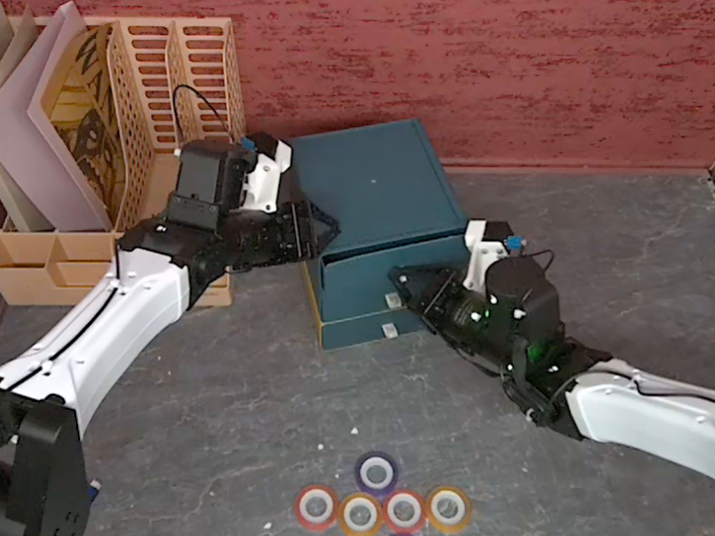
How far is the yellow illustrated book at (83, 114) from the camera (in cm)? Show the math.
Real span ≈ 22.4 cm
Edge pixels: (75, 34), (91, 195)
Apparent span = √((91 − 75)² + (195 − 34)²) = 162 px
Focal length ≈ 720 px
Depth = focal length × real span / apparent span = 720 × 22.4 / 162 = 99.6 cm
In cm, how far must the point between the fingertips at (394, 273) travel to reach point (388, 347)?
17.8
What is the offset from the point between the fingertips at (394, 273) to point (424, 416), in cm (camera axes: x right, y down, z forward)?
4.5, 19.3, 8.2
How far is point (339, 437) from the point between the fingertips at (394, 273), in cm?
23.4
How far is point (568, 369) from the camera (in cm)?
67.8
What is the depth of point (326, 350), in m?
1.004
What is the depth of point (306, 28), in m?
1.063
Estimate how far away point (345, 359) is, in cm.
100.3
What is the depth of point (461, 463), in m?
0.917
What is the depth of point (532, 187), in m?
1.226
